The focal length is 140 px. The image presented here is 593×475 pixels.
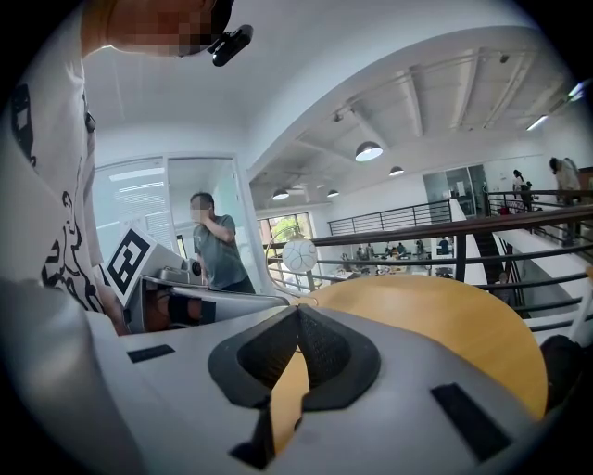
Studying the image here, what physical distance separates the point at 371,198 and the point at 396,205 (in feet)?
3.48

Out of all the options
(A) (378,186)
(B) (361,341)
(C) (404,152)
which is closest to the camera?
(B) (361,341)

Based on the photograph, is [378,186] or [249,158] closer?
[249,158]

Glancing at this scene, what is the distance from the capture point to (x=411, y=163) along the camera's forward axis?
387.5 cm

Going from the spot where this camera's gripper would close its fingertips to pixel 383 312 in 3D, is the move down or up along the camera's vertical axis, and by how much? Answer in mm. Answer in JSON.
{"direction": "down", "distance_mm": 244}

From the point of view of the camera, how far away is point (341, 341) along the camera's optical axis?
0.200 feet

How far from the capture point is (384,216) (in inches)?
204.76

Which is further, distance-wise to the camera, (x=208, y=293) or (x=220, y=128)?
(x=220, y=128)

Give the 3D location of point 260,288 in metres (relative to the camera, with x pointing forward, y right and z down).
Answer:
(2.048, -0.556, 0.774)

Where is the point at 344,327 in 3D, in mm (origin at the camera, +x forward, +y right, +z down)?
(70, 27, 51)

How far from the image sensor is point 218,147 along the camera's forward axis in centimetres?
163.8

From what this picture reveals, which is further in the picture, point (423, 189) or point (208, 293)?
point (423, 189)

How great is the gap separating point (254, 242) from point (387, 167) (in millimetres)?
5451

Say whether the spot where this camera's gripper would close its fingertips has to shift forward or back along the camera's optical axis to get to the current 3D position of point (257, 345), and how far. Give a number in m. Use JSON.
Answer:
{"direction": "back", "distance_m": 0.045}

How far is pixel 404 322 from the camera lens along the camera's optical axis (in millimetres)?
379

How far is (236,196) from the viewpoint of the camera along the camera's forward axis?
1.90m

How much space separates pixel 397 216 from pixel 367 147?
4.04 metres

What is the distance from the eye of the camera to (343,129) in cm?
323.5

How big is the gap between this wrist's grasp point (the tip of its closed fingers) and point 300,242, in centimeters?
37.6

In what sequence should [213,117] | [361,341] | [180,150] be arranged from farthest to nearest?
[213,117], [180,150], [361,341]

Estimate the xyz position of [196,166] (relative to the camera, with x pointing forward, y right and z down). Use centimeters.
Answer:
(159.7, -140.0, -99.3)

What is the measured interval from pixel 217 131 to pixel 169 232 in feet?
5.15

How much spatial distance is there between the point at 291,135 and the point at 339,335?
5.732ft

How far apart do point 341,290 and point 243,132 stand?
2.52 metres

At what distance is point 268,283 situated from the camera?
197.5 cm

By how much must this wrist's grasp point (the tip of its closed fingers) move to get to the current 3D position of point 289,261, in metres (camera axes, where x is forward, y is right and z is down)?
(0.366, -0.019, 0.027)

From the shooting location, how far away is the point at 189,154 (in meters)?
1.40
